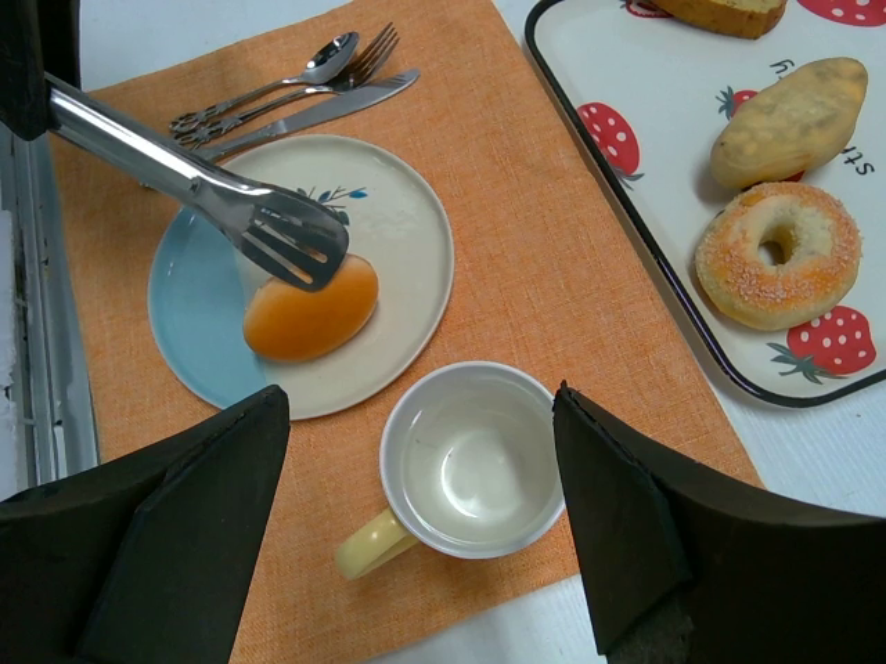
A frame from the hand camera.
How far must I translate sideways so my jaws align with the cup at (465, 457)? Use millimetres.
19 mm to the right
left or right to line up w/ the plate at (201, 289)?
Left
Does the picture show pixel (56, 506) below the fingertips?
Yes
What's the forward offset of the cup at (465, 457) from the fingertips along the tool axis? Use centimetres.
About 6.5 cm
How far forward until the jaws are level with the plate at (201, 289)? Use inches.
About 7.0 in
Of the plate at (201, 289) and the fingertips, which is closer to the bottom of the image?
The fingertips
